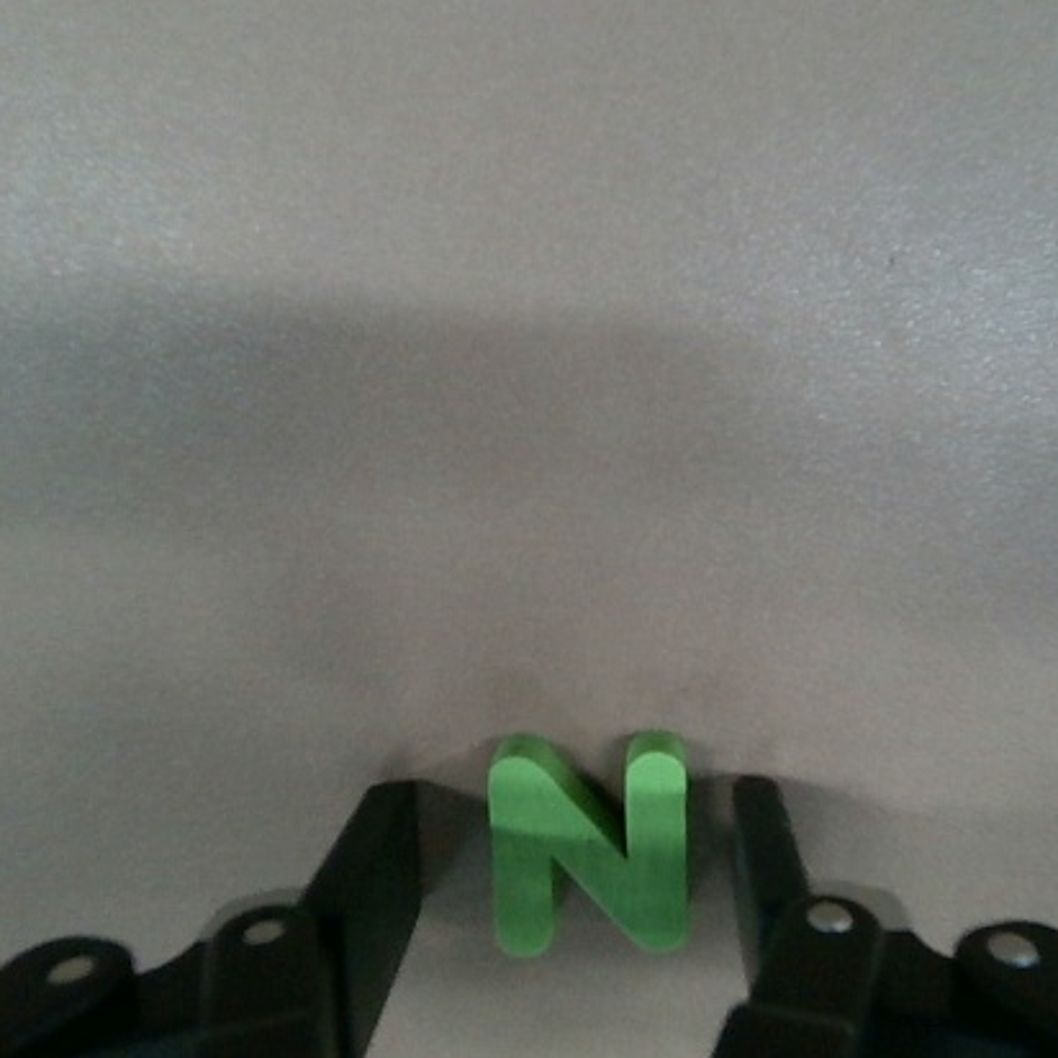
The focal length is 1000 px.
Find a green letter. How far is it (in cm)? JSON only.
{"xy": [550, 825], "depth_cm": 14.8}
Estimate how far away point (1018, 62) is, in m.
0.143
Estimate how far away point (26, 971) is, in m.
0.104
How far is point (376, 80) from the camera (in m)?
0.143
